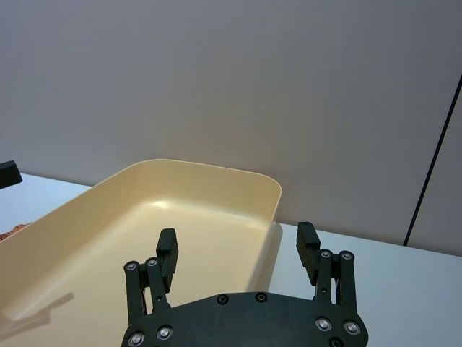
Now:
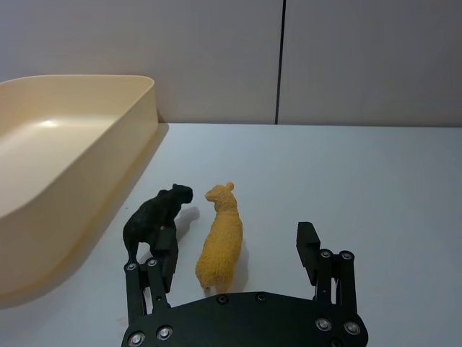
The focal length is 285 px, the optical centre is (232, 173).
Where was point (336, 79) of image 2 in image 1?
out of view
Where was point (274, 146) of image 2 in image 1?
[415, 284]
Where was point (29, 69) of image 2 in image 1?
[155, 151]
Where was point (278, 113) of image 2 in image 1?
[409, 234]
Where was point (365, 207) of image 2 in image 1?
out of view
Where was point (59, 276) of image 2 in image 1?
out of view
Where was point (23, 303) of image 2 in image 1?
out of view
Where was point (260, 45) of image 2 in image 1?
[406, 164]
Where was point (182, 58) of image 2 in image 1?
[313, 164]
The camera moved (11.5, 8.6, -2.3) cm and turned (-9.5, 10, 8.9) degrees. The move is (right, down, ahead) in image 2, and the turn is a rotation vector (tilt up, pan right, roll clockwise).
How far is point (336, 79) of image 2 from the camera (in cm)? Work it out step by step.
Same point in image 1: out of view, so can't triangulate
Depth ≈ 45.2 cm
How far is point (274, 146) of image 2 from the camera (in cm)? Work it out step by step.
Same point in image 1: (415, 284)
Lens distortion: small
Without the rotation = (415, 284) rotated by (9.5, -10, -8.9) degrees = (355, 203)
Disparity in x = 355 - 274 = 81 px
Pixels from centre = 355 - 232 = 123 px
Depth = (focal length · move right - pixels from centre · move ahead) / disparity = (285 · 11.5 - 123 · (-2.3)) / 81 = (3277.5 - (-282.9)) / 81 = 3560.4 / 81 = 44.0 cm
